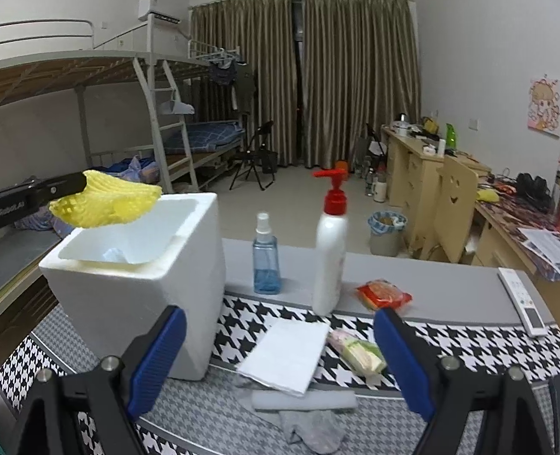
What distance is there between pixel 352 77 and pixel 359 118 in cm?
58.7

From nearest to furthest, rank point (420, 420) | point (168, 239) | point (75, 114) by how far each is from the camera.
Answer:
1. point (420, 420)
2. point (168, 239)
3. point (75, 114)

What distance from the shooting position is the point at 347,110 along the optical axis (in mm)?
3322

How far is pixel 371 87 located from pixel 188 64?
93.55 inches

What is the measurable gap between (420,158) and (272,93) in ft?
8.427

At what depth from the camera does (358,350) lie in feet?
0.844

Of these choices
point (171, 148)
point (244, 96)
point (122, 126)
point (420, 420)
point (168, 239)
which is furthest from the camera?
point (244, 96)

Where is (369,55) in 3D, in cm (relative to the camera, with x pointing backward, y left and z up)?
(-285.4, -120.7, 233.0)

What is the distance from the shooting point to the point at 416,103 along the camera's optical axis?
2.967 metres

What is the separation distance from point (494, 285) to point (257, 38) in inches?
155.08

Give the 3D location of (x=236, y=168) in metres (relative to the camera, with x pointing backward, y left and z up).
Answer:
(-3.586, 0.606, 0.823)

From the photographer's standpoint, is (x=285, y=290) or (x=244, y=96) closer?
(x=285, y=290)

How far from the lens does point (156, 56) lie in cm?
154.8

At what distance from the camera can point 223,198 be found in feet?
9.134

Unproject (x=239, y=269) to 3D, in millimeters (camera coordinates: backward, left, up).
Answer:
(-459, 73, -74)

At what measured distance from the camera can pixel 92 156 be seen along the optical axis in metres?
2.081

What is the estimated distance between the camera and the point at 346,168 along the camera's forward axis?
127.97 inches

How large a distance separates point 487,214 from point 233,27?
394.0 centimetres

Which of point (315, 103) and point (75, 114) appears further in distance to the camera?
point (315, 103)

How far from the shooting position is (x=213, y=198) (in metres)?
0.321

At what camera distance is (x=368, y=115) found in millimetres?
3262

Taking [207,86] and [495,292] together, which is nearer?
[495,292]

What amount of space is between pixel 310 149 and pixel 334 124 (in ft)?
1.689
